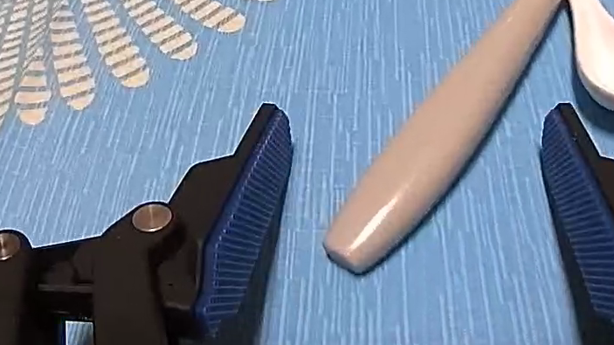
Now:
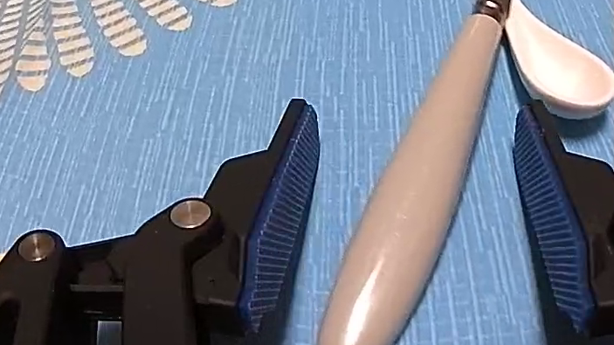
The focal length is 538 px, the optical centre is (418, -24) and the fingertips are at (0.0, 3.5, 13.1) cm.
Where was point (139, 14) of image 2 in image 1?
[142, 41]
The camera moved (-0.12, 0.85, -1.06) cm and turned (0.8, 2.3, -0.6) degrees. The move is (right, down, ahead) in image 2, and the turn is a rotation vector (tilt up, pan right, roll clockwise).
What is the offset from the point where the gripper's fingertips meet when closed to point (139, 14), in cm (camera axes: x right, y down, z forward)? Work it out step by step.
Match in image 1: (142, 41)
Lens distortion: significant, but it mostly cancels in the depth
Corrected for the turn = (142, 41) rotated by (-0.8, -2.3, 0.6) degrees = (113, 47)
Parallax in y = 47 - 14 = 33 px
Pixels from centre = 47 - (-24) = 71 px
Depth = (focal length * move down - pixels from centre * move ahead) / parallax = (538 * 0.85 - 71 * (-1.06)) / 33 = (457.3 - (-75.26)) / 33 = 532.56 / 33 = 16.1 cm
Right of the camera ≈ -9.2 cm
Down from the camera ≈ 1.2 cm
From the fingertips = (right, down, depth) - fingertips = (-9.2, 1.2, 16.1) - (0.0, 3.5, 13.1) = (-9.2, -2.3, 3.0) cm
Between the fingers? no
